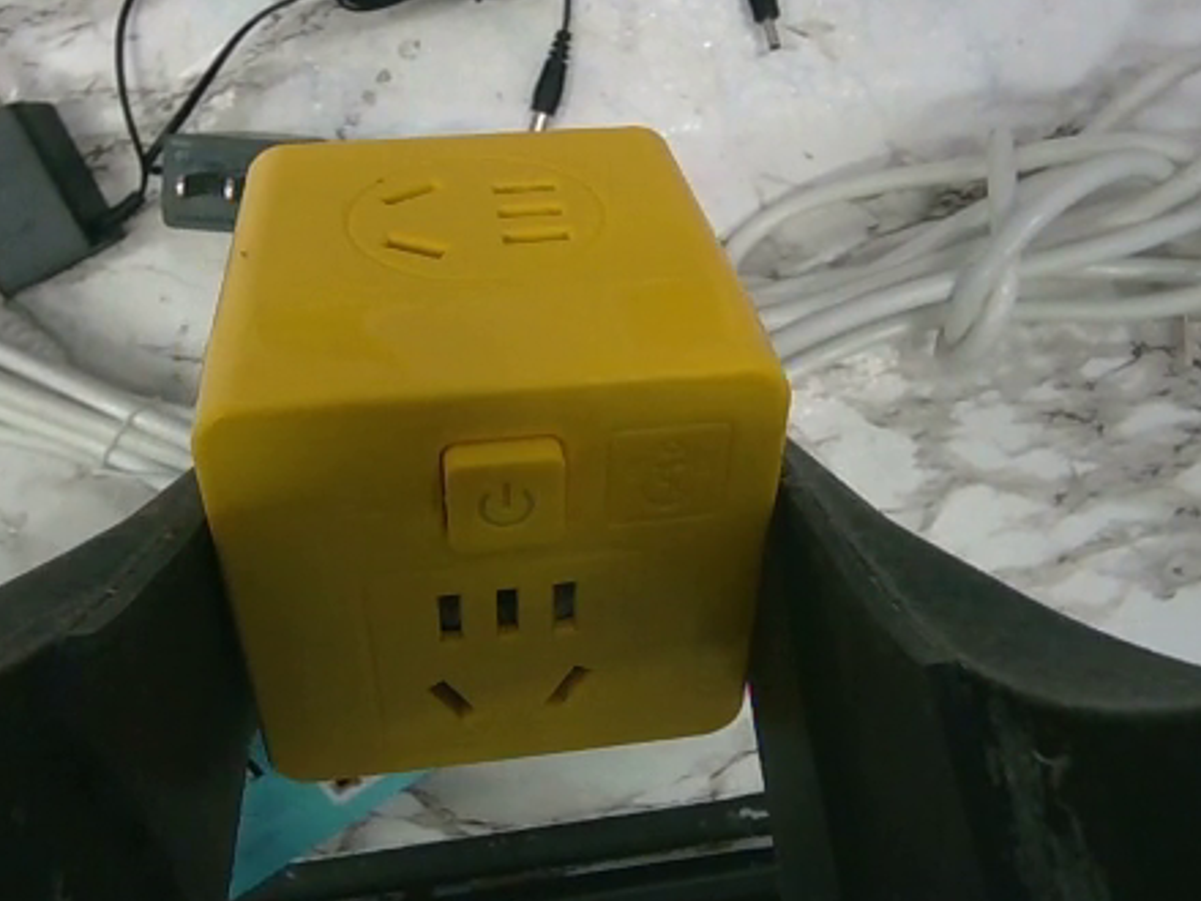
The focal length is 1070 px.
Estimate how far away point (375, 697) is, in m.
0.121
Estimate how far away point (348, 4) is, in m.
0.301
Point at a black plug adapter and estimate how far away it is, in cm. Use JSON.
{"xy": [20, 189], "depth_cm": 31.6}
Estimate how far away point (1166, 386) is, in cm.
34.9
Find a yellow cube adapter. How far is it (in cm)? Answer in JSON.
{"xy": [492, 430], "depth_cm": 10.3}
